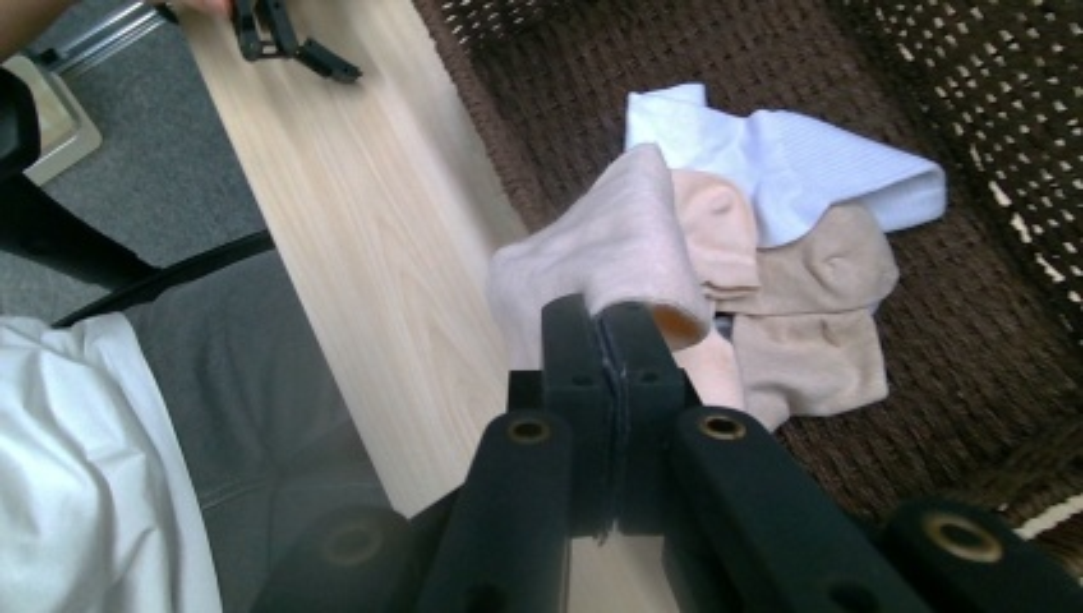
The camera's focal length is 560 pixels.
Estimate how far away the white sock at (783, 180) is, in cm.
32.8
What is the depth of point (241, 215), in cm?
110.8
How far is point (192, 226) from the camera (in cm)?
111.6
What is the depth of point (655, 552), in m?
0.320
